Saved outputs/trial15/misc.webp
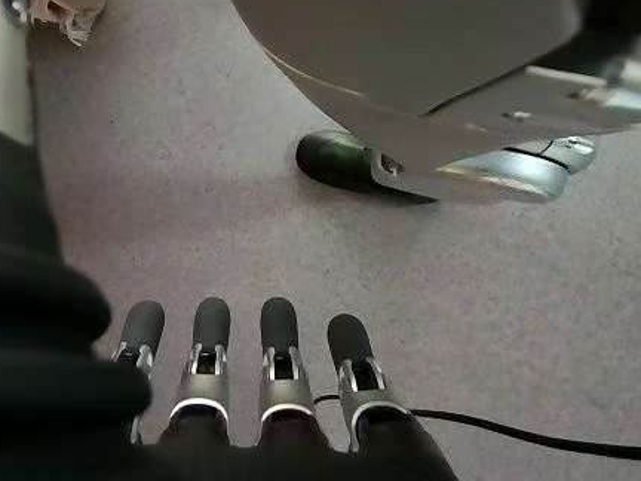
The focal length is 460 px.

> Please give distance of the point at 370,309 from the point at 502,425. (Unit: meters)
about 0.193 meters
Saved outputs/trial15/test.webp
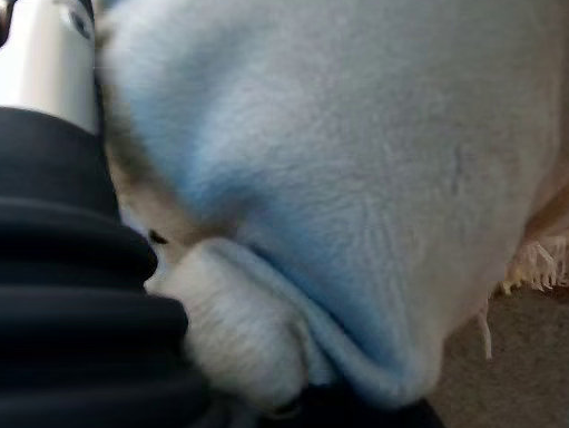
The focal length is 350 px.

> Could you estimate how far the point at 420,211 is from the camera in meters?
about 0.077 meters
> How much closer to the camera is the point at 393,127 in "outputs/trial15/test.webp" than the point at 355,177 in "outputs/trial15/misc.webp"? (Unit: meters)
0.500 meters
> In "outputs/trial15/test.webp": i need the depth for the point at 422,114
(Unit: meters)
about 0.077 meters
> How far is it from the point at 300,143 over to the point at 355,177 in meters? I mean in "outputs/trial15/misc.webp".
about 0.079 meters
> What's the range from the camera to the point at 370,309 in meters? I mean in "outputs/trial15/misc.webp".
about 0.591 meters
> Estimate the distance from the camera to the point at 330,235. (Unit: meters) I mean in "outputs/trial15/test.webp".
about 0.071 meters
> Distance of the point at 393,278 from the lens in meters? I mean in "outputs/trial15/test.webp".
about 0.074 meters
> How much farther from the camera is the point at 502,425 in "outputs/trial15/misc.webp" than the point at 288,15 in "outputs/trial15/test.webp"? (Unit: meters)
0.537 meters
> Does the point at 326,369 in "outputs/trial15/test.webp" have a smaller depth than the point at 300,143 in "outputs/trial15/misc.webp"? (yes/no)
yes
